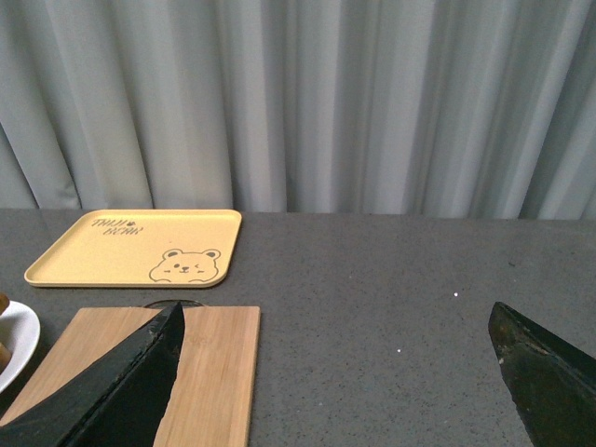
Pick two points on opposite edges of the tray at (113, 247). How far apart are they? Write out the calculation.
Physical span ≈ 31.2 cm
Opposite edges: (49, 248), (233, 248)
Apparent span = 233 - 49 = 184 px
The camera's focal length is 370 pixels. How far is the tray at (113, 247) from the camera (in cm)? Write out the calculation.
Distance from the camera = focal length * physical span / apparent span = 370 * 31.2 / 184 = 62.7 cm
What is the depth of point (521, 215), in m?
0.756
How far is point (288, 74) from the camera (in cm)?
65.9
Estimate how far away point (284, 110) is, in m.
0.689
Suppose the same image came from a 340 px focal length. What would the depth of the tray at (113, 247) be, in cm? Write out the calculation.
Distance from the camera = focal length * physical span / apparent span = 340 * 31.2 / 184 = 57.7 cm
